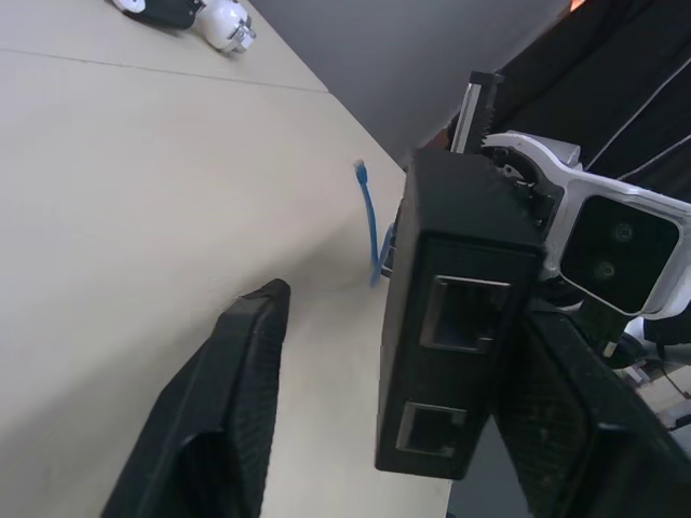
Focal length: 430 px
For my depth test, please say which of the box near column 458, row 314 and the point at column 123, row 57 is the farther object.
point at column 123, row 57
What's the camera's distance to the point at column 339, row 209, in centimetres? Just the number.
42.1
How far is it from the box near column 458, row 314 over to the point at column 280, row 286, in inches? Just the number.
1.8
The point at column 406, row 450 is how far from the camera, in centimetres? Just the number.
8.7
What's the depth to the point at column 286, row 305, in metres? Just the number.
0.103
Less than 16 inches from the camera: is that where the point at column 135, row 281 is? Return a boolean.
true
